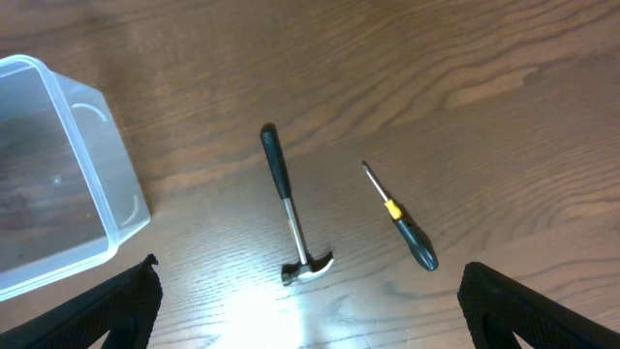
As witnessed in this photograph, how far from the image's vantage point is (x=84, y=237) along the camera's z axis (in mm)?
367

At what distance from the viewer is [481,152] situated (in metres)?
0.38

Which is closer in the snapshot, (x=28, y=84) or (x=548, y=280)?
(x=28, y=84)

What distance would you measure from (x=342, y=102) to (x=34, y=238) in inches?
15.50

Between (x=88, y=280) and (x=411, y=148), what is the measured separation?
415 mm

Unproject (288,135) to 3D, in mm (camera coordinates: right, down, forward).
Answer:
(-22, -44, 366)

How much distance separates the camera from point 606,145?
38.3 centimetres

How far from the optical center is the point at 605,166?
38.5cm

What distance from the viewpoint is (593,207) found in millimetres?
389

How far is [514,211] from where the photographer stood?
1.264 ft

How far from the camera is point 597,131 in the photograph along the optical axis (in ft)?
1.25

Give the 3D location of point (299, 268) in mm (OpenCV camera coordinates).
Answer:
(-9, 113, 373)

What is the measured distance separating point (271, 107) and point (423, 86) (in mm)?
179

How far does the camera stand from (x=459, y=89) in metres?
0.37

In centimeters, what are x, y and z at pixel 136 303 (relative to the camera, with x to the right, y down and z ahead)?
(-4.5, 3.5, 8.3)

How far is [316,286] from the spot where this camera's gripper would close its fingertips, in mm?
306

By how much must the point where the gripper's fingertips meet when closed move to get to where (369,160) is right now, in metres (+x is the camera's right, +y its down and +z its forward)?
(0.074, -0.050, 0.278)

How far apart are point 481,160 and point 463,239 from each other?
0.10 metres

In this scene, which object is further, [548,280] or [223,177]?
[548,280]

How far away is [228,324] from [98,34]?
14.49 inches

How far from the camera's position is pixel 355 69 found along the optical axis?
0.36 meters

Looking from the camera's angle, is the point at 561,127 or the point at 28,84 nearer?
the point at 28,84

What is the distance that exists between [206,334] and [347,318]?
0.17 m

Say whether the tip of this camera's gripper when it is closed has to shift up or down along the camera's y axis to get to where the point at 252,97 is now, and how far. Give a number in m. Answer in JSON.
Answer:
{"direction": "up", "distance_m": 0.122}

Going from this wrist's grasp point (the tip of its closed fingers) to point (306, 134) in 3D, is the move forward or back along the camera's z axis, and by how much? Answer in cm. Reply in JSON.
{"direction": "forward", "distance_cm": 27.2}
